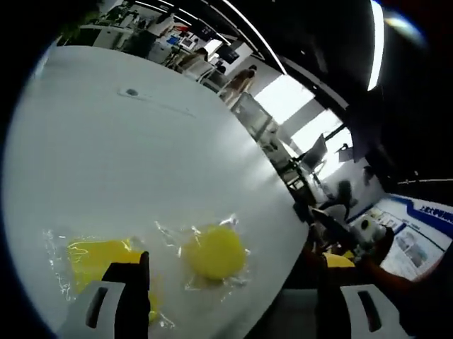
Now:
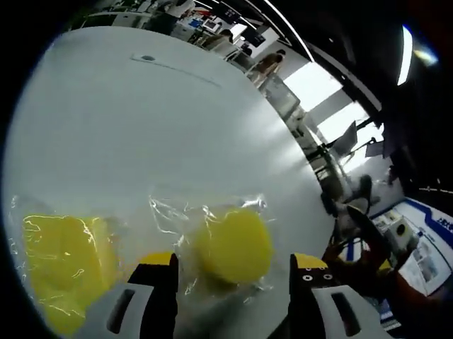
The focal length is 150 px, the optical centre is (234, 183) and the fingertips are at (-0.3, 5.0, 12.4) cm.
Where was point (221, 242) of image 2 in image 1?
[206, 251]
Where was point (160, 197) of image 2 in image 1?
[162, 222]
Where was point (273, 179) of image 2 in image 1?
[249, 194]
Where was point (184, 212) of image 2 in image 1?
[180, 232]
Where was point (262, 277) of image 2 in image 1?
[240, 274]
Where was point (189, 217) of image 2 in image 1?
[183, 234]
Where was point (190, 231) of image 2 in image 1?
[185, 244]
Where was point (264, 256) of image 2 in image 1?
[237, 259]
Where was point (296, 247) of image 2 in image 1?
[271, 252]
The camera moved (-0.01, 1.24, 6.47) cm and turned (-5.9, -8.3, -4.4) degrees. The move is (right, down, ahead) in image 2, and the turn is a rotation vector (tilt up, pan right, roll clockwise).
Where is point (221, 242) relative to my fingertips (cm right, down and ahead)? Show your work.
Match in image 1: (206, 251)
Lens distortion: too large to triangulate
Depth ~ 11.6 cm
Right of the camera ~ -1.1 cm
Down from the camera ~ 4.9 cm
From the fingertips = (right, down, depth) - fingertips = (-1.1, 4.9, 11.6) - (-0.3, 5.0, 12.4) = (-0.8, -0.1, -0.8) cm
Between the fingers? yes
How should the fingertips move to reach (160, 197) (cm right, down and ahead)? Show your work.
Match in image 1: (162, 222)
Lens distortion: too large to triangulate
Depth ~ 13.1 cm
Right of the camera ~ -7.1 cm
Down from the camera ~ 1.4 cm
From the fingertips = (right, down, depth) - fingertips = (-7.1, 1.4, 13.1) - (-0.3, 5.0, 12.4) = (-6.8, -3.6, 0.7) cm
Between the fingers? no
